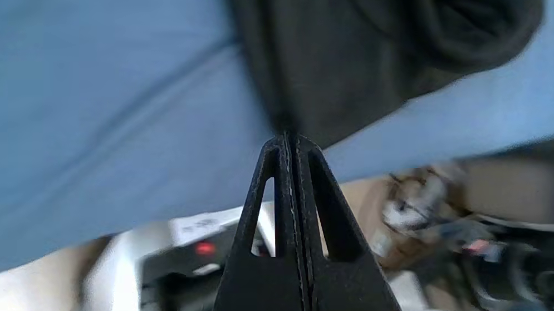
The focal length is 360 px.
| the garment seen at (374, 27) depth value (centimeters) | 42.4 |
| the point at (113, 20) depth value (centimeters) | 29.2 |
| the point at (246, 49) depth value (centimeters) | 34.9 |
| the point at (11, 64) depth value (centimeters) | 25.5 |
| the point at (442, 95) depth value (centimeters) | 55.2 |
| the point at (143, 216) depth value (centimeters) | 33.5 |
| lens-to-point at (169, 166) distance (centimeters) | 33.8 |
